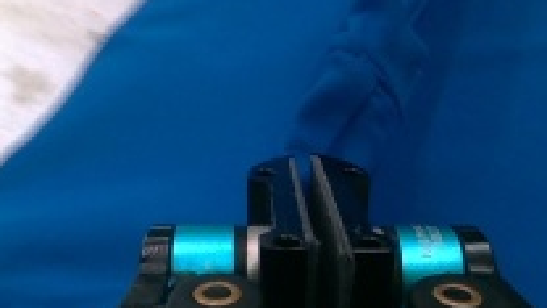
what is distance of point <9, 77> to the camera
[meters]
~0.208 m
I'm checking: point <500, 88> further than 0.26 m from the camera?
No
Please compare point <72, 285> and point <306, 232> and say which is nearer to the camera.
Point <306, 232>
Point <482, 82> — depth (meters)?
~0.175 m
